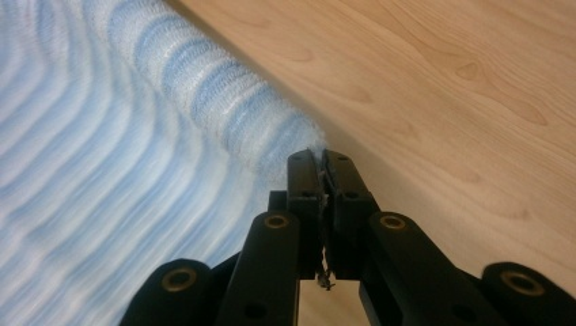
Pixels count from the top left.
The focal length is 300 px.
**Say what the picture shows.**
A black gripper has its fingertips at the edge of a blue and white striped towel on a light wooden surface.

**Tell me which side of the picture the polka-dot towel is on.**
The towel on the left is striped, not polka-dotted.

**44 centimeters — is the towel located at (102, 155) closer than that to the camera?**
Yes

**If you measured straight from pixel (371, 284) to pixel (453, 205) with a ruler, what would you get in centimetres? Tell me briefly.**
approx 13.6 centimeters

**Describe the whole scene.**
A blue and white striped towel lies on a light wood-grain surface, covering the left side of the view. A black gripper with brass-coloured pivots reaches in from the bottom, its fingertips close together at the towel's edge. The right side of the surface is bare.

